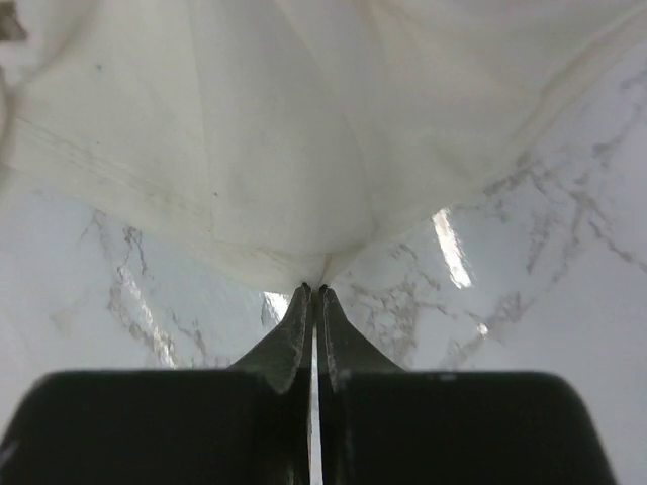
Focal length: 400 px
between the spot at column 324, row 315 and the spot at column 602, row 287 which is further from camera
I think the spot at column 602, row 287.
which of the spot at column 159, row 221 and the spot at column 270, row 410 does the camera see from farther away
Probably the spot at column 159, row 221.
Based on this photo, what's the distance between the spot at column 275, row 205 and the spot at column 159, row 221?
I get 5.5 cm.
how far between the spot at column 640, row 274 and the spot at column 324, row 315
Around 13.8 cm, point to point.
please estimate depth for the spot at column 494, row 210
16.1 cm, roughly.
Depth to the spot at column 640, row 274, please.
I'd say 16.0 cm.
